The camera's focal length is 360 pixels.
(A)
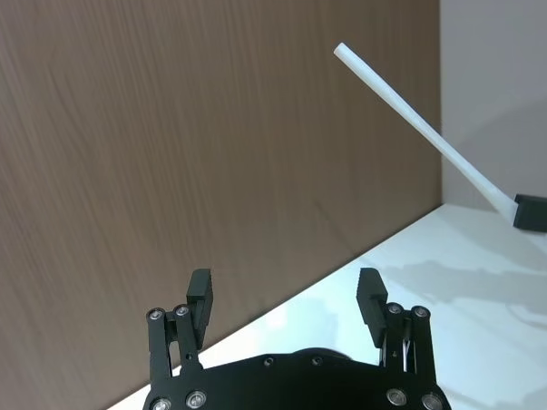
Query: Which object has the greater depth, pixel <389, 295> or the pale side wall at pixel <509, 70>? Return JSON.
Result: {"value": "pale side wall at pixel <509, 70>"}
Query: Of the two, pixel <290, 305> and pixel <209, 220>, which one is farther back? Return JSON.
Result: {"value": "pixel <290, 305>"}
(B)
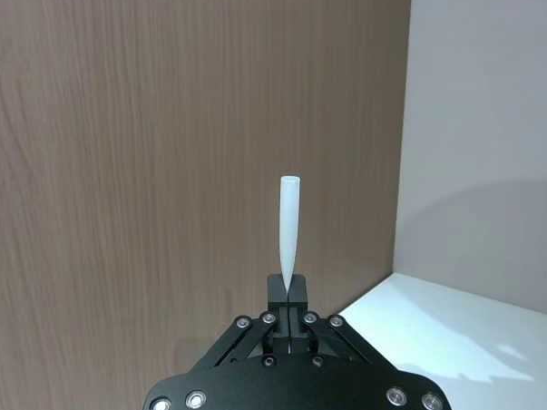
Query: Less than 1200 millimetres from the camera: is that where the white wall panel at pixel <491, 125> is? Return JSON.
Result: {"value": true}
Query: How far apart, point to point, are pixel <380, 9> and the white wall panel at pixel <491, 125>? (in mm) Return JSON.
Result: {"value_mm": 281}
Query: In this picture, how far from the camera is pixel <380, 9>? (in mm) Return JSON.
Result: {"value_mm": 596}
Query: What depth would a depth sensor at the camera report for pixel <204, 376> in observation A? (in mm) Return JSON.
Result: {"value_mm": 134}
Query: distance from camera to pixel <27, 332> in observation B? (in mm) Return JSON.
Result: {"value_mm": 269}
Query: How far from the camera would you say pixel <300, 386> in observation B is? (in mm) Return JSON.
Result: {"value_mm": 125}
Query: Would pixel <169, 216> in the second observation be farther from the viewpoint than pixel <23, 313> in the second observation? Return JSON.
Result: {"value": true}
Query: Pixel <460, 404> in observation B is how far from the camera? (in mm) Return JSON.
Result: {"value_mm": 427}
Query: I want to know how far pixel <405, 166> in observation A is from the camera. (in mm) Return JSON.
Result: {"value_mm": 696}
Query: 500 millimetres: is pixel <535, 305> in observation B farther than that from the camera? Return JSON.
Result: {"value": true}
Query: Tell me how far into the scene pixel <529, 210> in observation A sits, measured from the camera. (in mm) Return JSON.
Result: {"value_mm": 239}
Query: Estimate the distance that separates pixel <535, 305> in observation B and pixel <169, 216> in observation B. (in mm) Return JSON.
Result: {"value_mm": 654}
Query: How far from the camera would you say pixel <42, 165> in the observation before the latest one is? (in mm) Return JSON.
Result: {"value_mm": 333}
